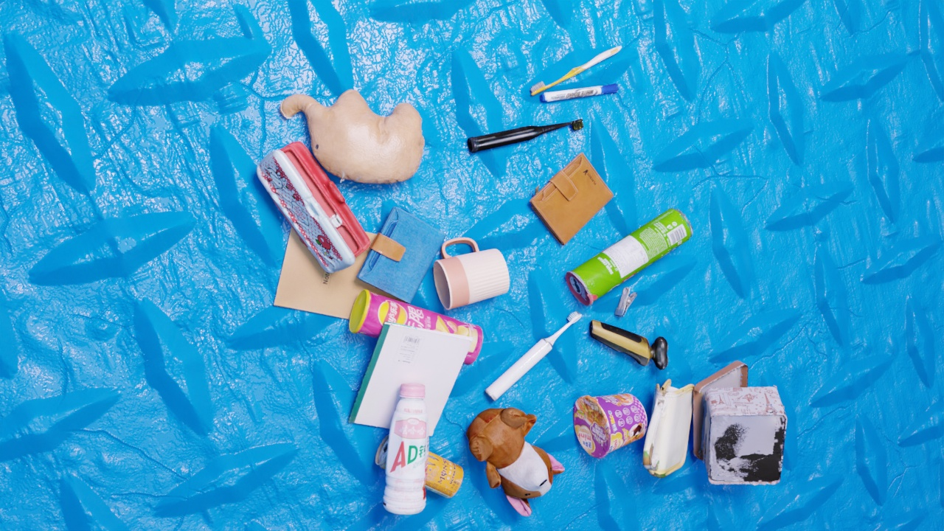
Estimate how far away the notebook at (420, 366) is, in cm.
110.2
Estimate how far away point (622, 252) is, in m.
1.176
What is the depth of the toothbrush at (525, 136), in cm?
115.2
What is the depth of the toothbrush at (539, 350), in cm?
120.3
